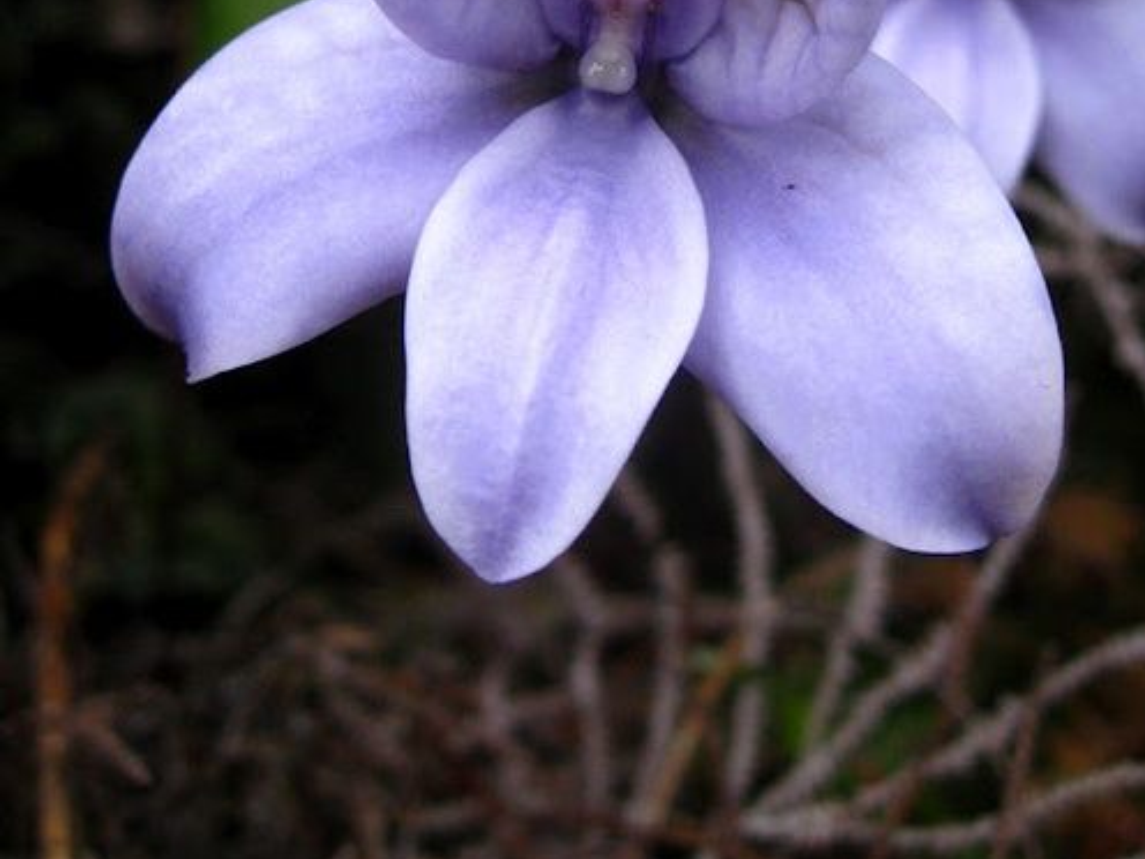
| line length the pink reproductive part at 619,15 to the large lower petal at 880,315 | 2 centimetres. |
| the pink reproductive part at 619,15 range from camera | 13 centimetres. |
